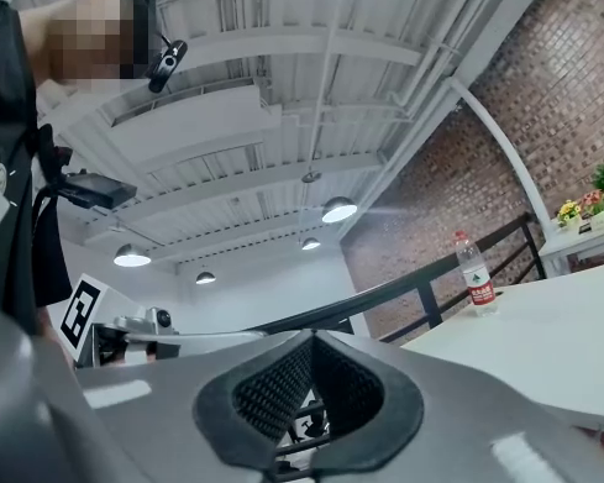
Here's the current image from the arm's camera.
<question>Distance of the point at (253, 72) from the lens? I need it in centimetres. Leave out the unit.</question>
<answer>133.6</answer>
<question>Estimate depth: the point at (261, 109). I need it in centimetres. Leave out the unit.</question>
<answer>141.5</answer>
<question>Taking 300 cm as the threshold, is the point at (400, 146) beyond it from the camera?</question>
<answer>no</answer>
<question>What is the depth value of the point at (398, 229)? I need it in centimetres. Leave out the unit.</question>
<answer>305.2</answer>
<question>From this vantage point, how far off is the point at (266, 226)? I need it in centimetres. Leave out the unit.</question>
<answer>435.2</answer>
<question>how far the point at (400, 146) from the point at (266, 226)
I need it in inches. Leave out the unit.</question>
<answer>126.1</answer>
